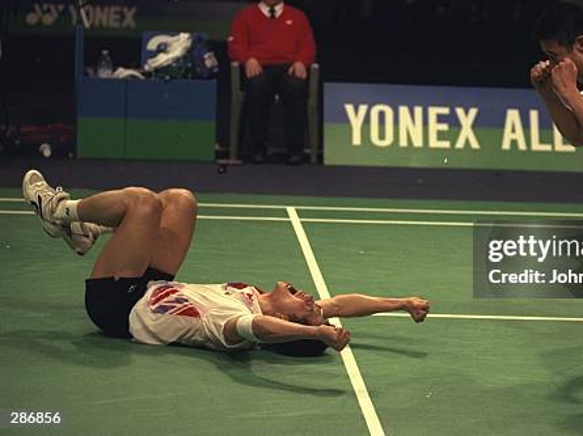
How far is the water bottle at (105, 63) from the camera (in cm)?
1373.4
